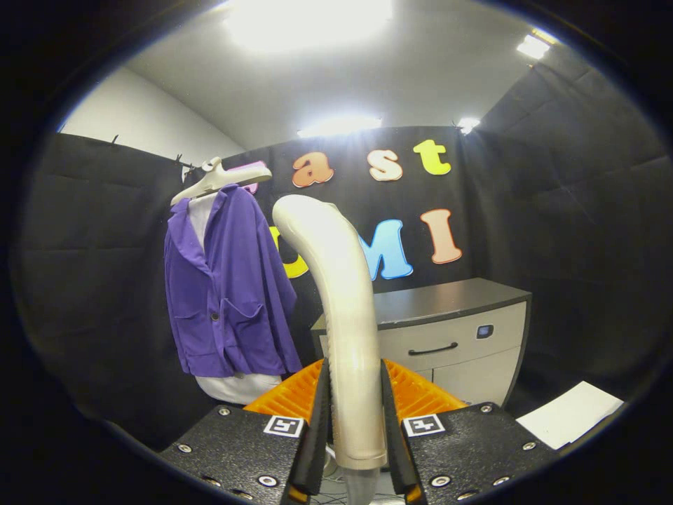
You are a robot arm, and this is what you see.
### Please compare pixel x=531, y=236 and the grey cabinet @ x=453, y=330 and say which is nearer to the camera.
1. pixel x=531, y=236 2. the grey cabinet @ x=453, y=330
2

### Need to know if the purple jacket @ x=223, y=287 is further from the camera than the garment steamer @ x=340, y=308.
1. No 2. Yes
2

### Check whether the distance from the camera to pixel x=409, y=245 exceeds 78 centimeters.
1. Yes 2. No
1

